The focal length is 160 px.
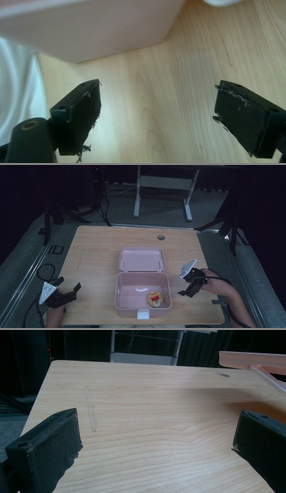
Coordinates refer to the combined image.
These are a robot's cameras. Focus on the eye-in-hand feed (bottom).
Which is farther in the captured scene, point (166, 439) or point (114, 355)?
point (114, 355)

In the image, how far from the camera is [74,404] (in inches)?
9.46

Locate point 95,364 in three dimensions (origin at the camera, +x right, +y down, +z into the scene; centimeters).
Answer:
(-12.8, -12.6, 42.6)

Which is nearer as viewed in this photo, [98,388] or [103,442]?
[103,442]

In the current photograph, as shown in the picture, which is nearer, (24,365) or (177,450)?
(177,450)

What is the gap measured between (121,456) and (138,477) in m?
0.03

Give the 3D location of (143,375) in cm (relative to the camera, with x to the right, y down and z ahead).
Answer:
(0.0, -9.4, 40.6)

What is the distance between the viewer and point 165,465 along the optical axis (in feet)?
0.55

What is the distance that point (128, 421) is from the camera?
0.22m

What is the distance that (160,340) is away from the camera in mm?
1264

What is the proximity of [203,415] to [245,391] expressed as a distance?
0.23 meters

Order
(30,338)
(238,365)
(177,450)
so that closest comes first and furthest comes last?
(177,450), (238,365), (30,338)

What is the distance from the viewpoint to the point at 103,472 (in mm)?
150

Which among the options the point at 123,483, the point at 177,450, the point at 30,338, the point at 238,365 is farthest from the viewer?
the point at 30,338

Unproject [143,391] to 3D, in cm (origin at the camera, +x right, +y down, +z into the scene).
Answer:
(0.0, -3.9, 31.8)

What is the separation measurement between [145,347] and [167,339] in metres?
0.20

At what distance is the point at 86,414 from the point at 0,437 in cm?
86.7

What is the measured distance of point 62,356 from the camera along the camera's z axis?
3.372 feet

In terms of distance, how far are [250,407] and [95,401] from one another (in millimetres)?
305

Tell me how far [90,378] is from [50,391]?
9.2 cm

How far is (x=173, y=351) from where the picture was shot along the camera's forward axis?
1.32 meters

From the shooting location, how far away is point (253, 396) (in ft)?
1.27

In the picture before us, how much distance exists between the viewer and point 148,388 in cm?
33.6
